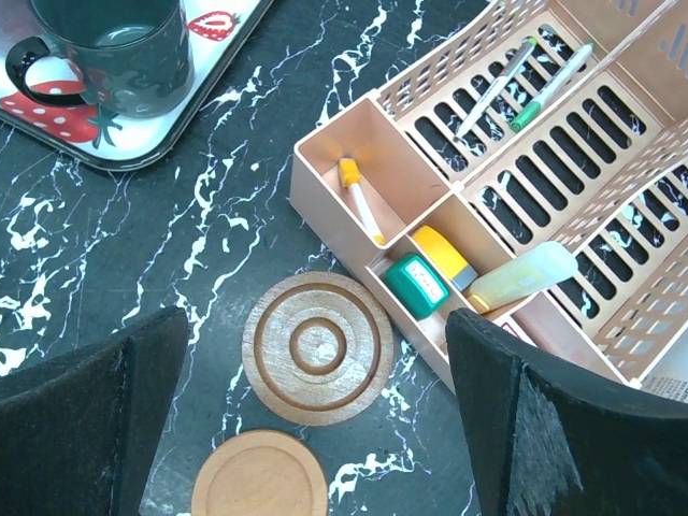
Input: the peach organizer or the ringed coaster nearer to camera
Output: The ringed coaster
